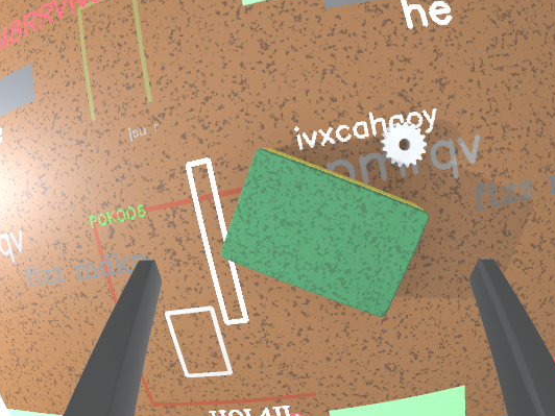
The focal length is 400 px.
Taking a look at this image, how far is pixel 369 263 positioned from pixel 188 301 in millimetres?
132

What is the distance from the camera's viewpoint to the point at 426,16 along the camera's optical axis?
22.3 centimetres

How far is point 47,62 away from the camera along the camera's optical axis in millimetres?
262

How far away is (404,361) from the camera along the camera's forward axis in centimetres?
26.0

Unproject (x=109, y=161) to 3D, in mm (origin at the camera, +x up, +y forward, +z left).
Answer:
(33, 266, 119)

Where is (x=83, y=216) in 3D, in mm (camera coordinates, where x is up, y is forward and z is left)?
(-6, 276, 144)

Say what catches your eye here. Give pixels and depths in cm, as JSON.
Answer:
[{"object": "sponge", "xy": [323, 231], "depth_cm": 21.8}, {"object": "gear", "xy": [411, 144], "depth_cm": 22.6}]

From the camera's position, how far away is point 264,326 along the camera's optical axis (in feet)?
0.883

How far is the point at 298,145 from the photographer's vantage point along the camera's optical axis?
0.811ft

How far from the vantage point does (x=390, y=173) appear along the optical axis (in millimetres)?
242

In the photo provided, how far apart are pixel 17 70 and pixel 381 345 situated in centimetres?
35.0

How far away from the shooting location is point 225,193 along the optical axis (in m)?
0.258

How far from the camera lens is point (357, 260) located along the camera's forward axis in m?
0.218
